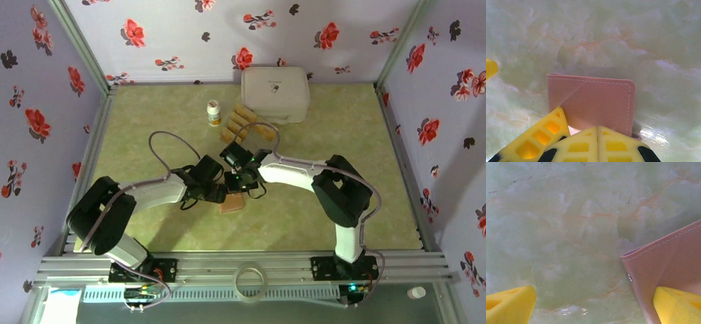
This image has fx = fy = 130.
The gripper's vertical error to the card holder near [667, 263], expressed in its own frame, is 2 cm up.
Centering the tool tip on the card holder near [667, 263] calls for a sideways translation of 5 cm right.
